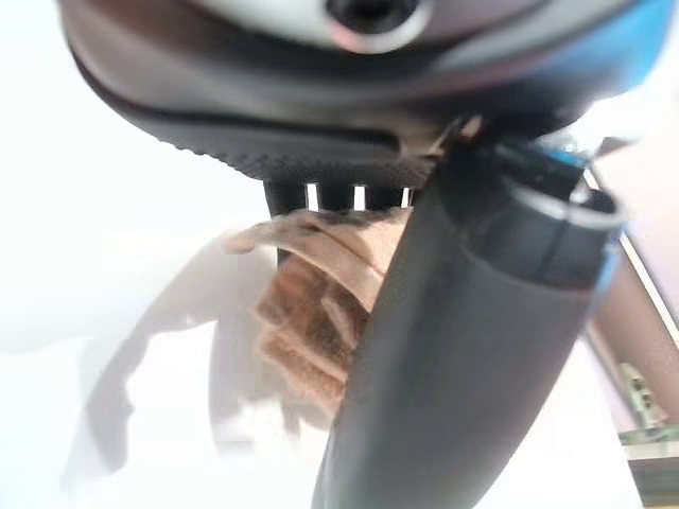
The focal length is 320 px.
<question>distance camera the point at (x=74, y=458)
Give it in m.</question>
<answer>0.099</answer>
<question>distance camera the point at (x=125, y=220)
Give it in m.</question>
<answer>0.143</answer>
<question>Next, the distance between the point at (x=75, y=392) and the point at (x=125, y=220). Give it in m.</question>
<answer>0.073</answer>
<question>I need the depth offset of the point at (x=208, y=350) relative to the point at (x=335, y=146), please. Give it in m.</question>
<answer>0.084</answer>
